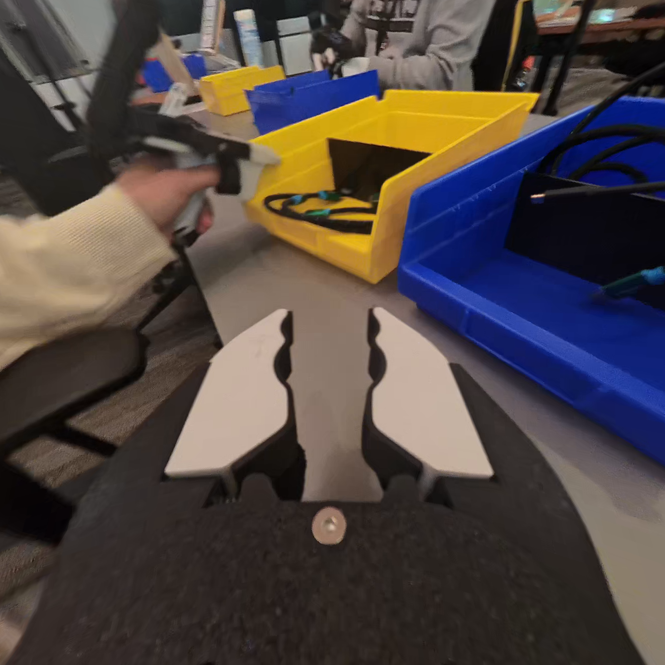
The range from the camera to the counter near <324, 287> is 29.2 cm.
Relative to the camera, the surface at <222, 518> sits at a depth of 5.0 cm.
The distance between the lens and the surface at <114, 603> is 4.1 cm.
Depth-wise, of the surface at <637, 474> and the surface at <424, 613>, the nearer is the surface at <424, 613>.
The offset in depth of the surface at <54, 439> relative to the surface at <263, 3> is -216.2 cm.
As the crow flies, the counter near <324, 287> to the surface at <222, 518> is 25.5 cm.
